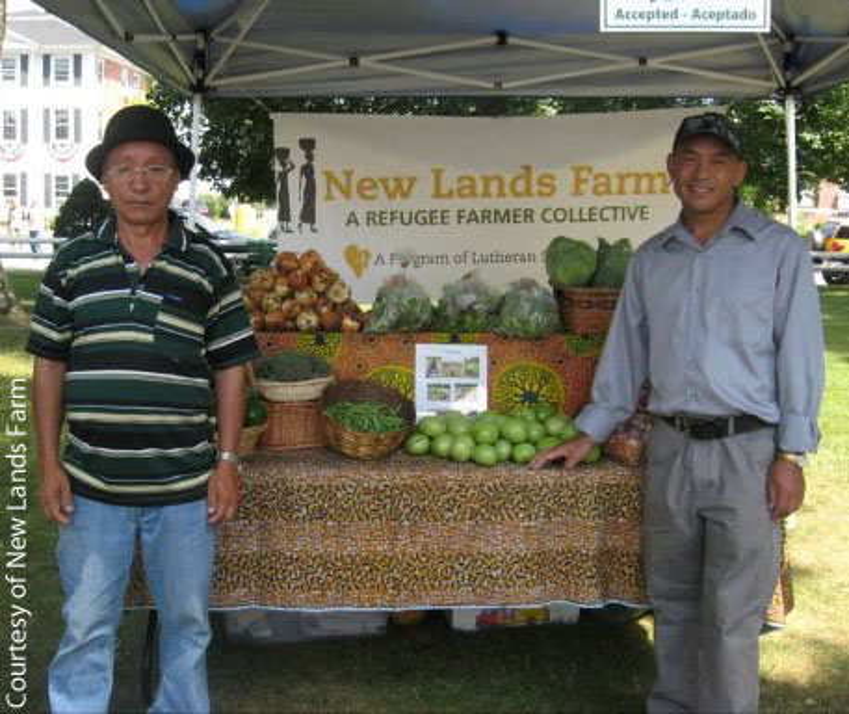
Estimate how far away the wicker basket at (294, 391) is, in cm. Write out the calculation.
Edges: (255, 386), (331, 382)
Actual size ≈ 29.1 cm
Size in pixels = √((331 - 255)² + (386 - 382)²) = 76 px
Focal length ≈ 960 px
Depth = focal length · actual size / size in pixels = 960 · 29.1 / 76 = 367.6 cm
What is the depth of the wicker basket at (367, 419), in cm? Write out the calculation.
Edges: (321, 419), (413, 419)
Actual size ≈ 34.8 cm
Size in pixels = 413 - 321 = 92 px
Depth = focal length · actual size / size in pixels = 960 · 34.8 / 92 = 363.1 cm
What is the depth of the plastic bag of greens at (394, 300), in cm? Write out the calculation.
Edges: (368, 314), (432, 314)
Actual size ≈ 26.7 cm
Size in pixels = 432 - 368 = 64 px
Depth = focal length · actual size / size in pixels = 960 · 26.7 / 64 = 400.5 cm
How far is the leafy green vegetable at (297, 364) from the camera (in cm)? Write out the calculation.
Edges: (253, 368), (330, 363)
Actual size ≈ 30.1 cm
Size in pixels = √((330 - 253)² + (368 - 363)²) = 77 px
Depth = focal length · actual size / size in pixels = 960 · 30.1 / 77 = 375.3 cm
